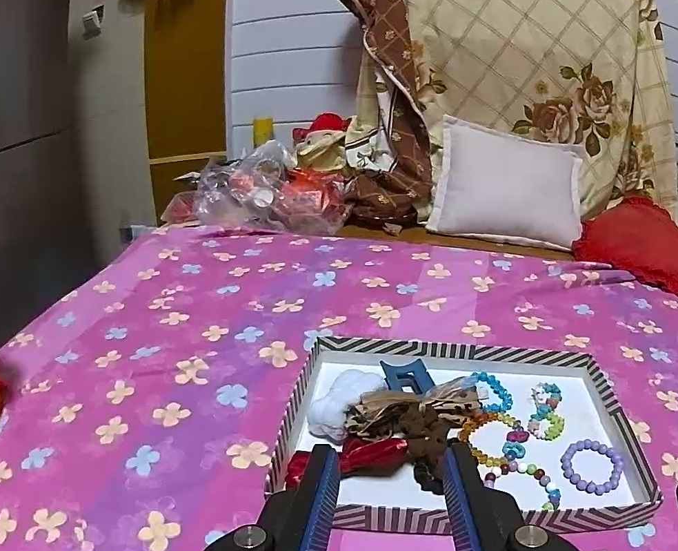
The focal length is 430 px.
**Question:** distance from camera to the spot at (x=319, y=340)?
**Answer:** Approximately 48.3 centimeters.

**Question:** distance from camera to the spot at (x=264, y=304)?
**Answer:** Approximately 64.7 centimeters.

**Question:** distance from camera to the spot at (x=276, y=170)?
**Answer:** Approximately 113.9 centimeters.

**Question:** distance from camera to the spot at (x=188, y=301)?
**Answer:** Approximately 66.3 centimeters.

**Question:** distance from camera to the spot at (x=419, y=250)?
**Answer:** Approximately 84.4 centimeters.

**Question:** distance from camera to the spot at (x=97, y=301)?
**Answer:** Approximately 67.5 centimeters.

